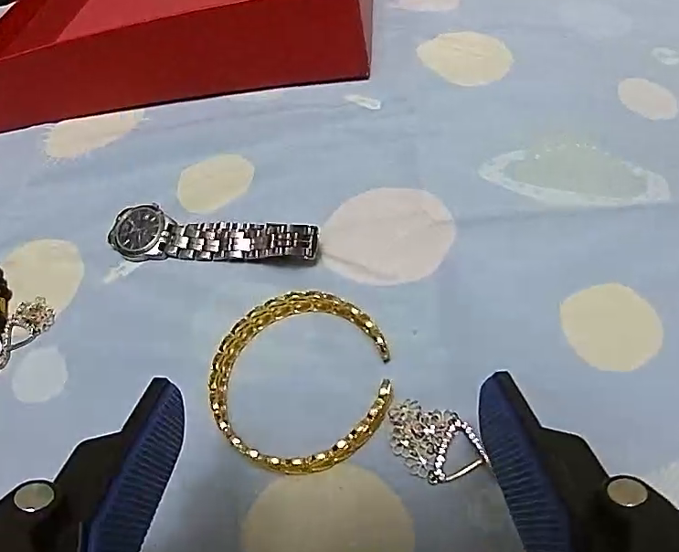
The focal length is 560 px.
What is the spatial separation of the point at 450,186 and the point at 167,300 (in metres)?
0.113

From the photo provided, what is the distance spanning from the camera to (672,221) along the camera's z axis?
179 mm

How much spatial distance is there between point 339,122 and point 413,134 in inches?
1.34

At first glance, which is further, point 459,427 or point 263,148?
point 263,148

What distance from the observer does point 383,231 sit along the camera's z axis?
199 mm

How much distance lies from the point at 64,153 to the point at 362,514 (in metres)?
0.231

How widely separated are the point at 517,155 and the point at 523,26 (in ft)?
0.329

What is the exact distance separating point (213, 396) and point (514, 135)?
15.3 centimetres

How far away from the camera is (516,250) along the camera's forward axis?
0.607ft

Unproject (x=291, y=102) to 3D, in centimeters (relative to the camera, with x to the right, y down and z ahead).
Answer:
(-2.2, -8.0, 25.3)

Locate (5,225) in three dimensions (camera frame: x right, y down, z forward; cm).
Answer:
(-16.4, -2.2, 24.1)

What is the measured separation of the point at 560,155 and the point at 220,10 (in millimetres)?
158

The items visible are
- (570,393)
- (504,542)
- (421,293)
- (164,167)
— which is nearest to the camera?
(504,542)

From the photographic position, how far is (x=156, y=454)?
0.096m

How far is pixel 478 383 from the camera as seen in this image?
6.33 inches

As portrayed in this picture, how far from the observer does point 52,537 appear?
2.58 inches

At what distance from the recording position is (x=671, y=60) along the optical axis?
230 mm

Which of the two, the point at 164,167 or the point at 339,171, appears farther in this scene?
the point at 164,167

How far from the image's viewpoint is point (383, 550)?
5.41 inches

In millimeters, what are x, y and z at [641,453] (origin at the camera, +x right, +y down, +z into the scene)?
(85, 52, 137)

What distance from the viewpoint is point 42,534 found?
65mm

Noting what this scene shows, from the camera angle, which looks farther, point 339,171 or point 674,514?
point 339,171

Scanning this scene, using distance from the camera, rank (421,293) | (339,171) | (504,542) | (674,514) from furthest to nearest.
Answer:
(339,171)
(421,293)
(504,542)
(674,514)
